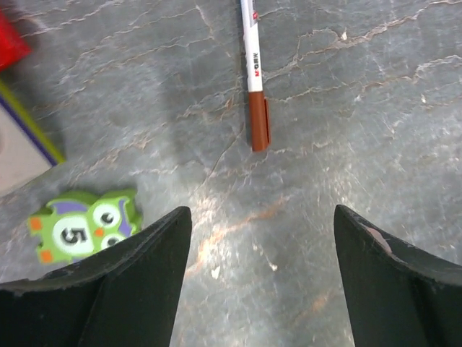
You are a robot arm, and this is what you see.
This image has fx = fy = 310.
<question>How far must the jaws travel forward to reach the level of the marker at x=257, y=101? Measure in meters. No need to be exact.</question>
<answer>0.10m</answer>
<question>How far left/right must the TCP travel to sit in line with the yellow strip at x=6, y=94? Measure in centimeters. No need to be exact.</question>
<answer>left by 16cm</answer>
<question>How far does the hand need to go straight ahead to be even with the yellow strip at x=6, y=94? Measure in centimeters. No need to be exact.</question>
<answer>9cm</answer>
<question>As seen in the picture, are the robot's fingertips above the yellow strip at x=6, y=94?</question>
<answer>no</answer>
